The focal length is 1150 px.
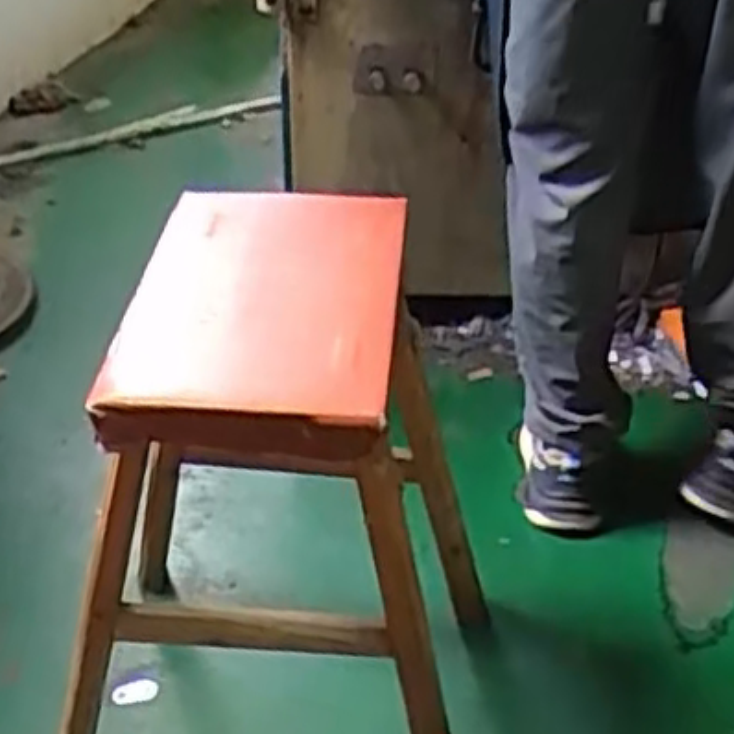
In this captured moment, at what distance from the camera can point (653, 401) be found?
1813 millimetres

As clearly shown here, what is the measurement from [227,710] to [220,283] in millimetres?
502

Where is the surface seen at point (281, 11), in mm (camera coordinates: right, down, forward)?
(-128, -528, 1713)

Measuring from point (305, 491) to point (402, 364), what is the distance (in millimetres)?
295

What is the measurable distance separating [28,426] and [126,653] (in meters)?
0.569

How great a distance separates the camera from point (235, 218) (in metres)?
1.124

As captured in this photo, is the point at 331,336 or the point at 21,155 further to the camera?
the point at 21,155

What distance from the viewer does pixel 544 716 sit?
1255 millimetres

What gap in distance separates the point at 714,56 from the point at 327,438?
2.083 feet

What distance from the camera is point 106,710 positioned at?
1223 mm

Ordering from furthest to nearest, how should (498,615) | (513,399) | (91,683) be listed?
(513,399)
(498,615)
(91,683)

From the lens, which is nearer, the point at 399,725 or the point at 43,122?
the point at 399,725

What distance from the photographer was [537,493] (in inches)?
59.06

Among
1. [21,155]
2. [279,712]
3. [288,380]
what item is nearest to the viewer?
[288,380]

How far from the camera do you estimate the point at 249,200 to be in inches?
45.28

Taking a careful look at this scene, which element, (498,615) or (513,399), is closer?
(498,615)

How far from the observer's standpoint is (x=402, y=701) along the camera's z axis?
3.668 ft

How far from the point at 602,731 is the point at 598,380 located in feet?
1.354

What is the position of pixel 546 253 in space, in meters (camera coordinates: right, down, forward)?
(0.205, -0.130, 1.329)

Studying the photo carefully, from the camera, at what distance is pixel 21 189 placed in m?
2.501

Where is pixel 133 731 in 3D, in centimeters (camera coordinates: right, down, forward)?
(-25.0, 39.1, 121.4)

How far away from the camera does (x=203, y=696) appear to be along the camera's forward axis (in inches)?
48.63

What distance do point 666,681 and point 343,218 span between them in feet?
2.097
